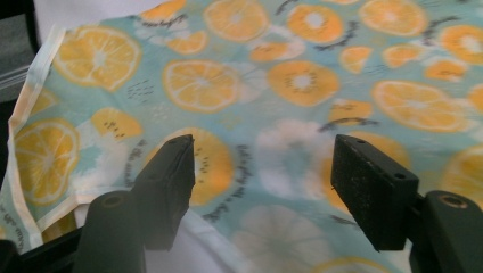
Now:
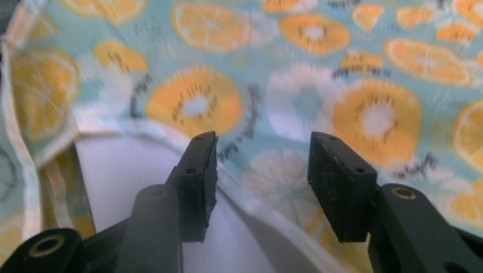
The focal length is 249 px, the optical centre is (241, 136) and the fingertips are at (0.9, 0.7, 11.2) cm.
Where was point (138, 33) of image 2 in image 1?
[132, 98]
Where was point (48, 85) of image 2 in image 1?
[51, 151]
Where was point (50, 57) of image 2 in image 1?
[53, 125]
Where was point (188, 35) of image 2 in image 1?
[179, 96]
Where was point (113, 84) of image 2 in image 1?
[109, 151]
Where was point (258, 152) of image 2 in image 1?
[249, 209]
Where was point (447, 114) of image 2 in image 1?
[435, 164]
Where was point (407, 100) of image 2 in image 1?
[395, 151]
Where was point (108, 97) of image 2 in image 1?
[105, 164]
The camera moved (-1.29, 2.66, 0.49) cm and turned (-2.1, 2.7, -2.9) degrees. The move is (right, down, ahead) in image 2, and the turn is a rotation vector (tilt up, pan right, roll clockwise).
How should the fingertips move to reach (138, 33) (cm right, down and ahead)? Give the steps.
Same point in image 1: (132, 98)
Lens distortion: small
Without the rotation = (132, 98) rotated by (2.1, -2.7, 2.9) degrees = (119, 82)
Shift in y = 82 - 33 = 49 px
Pixels from centre = 82 - 136 = -54 px
Depth = (focal length × move down - pixels from centre × move ahead) / shift = (249 × 2.66 - (-54) × 0.49) / 49 = (662.34 - (-26.46)) / 49 = 688.8 / 49 = 14.1 cm
Right of the camera = (x - centre x) × depth / focal length = (138 - 241) × 14.1 / 249 = -5.8 cm
Down from the camera = (y - centre y) × depth / focal length = (33 - 136) × 14.1 / 249 = -5.8 cm
From the fingertips = (right, down, depth) - fingertips = (-5.8, -5.8, 14.1) - (0.9, 0.7, 11.2) = (-6.7, -6.5, 2.9) cm
Is that point where the fingertips would close? no
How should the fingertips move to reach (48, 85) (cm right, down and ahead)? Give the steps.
Same point in image 1: (51, 151)
Lens distortion: small
Without the rotation = (51, 151) rotated by (2.1, -2.7, 2.9) degrees = (32, 132)
Shift in y = 132 - 85 = 47 px
Pixels from centre = 132 - 136 = -4 px
Depth = (focal length × move down - pixels from centre × move ahead) / shift = (249 × 2.66 - (-4) × 0.49) / 47 = (662.34 - (-1.96)) / 47 = 664.3 / 47 = 14.1 cm
Right of the camera ≈ -11.1 cm
Down from the camera ≈ -2.9 cm
From the fingertips = (right, down, depth) - fingertips = (-11.1, -2.9, 14.1) - (0.9, 0.7, 11.2) = (-12.0, -3.6, 2.9) cm
Is that point where the fingertips would close? no
